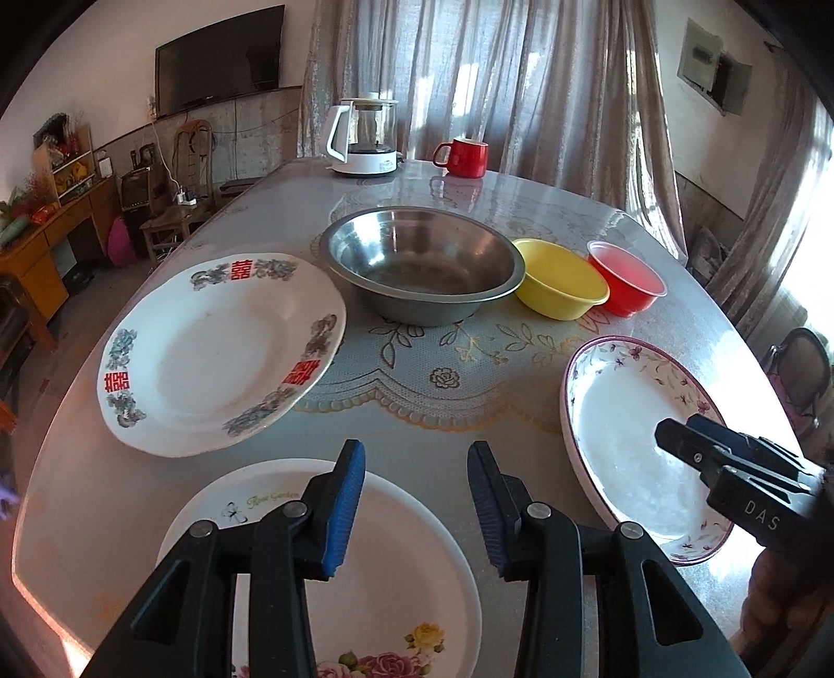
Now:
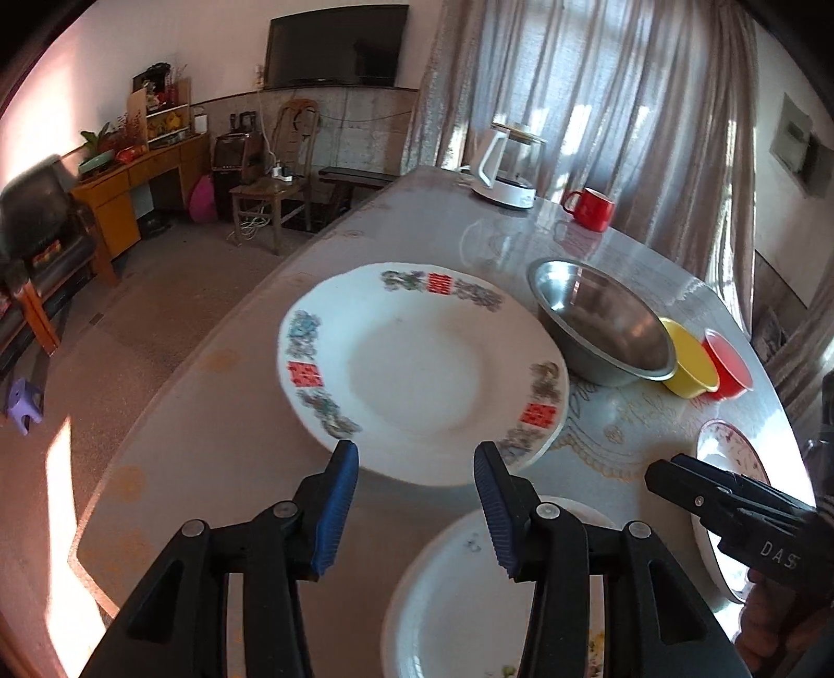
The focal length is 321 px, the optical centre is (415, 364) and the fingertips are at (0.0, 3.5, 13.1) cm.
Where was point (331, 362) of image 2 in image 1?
[143, 367]
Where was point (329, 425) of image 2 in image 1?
[121, 418]
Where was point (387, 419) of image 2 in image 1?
[180, 406]
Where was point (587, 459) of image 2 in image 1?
[399, 412]
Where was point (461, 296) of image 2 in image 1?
[260, 275]
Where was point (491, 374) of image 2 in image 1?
[282, 343]
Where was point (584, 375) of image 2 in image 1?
[403, 319]
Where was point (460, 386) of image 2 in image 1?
[249, 361]
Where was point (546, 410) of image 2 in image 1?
[309, 366]
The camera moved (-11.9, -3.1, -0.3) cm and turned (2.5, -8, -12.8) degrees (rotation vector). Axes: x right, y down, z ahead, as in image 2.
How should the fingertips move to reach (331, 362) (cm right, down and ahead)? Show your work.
Same point in image 1: (143, 367)
Lens distortion: too large to triangulate
Estimated depth ≈ 20.6 cm
Right of the camera = (x - centre x) × depth / focal length = (331 - 415) × 20.6 / 321 = -5.4 cm
Down from the camera = (y - centre y) × depth / focal length = (362 - 364) × 20.6 / 321 = -0.1 cm
Offset = (right, down, depth) - fingertips = (-5.4, -0.1, 20.6) - (0.0, 3.5, 13.1) = (-5.4, -3.6, 7.5) cm
Would the fingertips close on that exact spot? no
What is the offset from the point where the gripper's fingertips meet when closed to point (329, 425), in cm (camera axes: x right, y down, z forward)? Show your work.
Same point in image 1: (121, 418)
Lens distortion: too large to triangulate
Estimated depth ≈ 15.8 cm
Right of the camera ≈ -4.4 cm
Down from the camera ≈ 3.1 cm
Offset = (right, down, depth) - fingertips = (-4.4, 3.1, 15.8) - (0.0, 3.5, 13.1) = (-4.4, -0.4, 2.7) cm
Would the fingertips close on that exact spot? no
